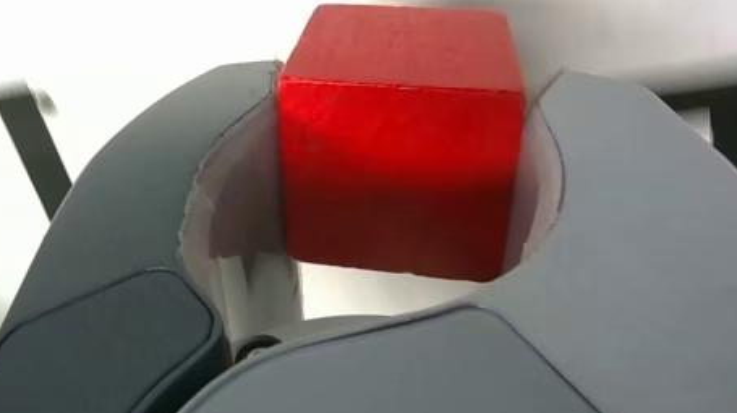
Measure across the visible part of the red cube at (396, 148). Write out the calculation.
Physical span: about 5.4 cm
Endpoints: (387, 270), (407, 6)
Apparent span = sqrt((407 - 387)^2 + (270 - 6)^2) = 265 px
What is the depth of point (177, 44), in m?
0.241
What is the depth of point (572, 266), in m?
0.067
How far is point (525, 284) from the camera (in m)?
0.066
